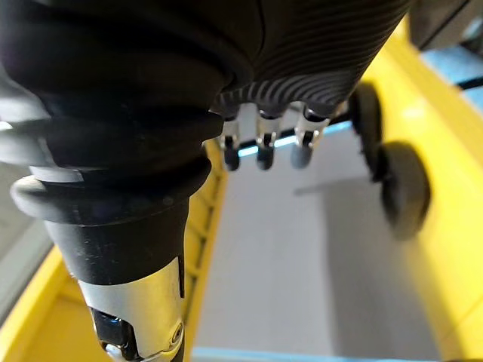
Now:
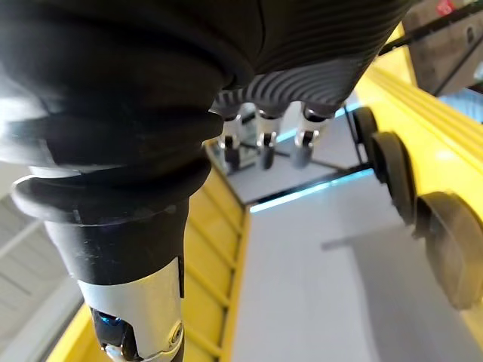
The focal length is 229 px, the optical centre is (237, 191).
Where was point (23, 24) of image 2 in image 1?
on the gripper
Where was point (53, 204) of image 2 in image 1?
on the gripper
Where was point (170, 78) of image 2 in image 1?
on the gripper
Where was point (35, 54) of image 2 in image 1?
on the gripper
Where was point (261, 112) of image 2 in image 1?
on the gripper
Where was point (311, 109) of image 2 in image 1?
on the gripper
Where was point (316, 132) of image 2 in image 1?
on the gripper
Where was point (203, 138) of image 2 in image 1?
on the gripper
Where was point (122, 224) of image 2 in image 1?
on the gripper
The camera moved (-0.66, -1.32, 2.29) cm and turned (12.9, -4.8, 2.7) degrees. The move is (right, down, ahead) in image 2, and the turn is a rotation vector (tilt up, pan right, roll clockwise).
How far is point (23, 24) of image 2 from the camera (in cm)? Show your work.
Match in image 1: it moves with the camera, so can't triangulate
Depth by eye: about 3.3 cm
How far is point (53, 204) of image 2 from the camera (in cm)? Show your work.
Match in image 1: it moves with the camera, so can't triangulate
Depth by eye: about 4.7 cm
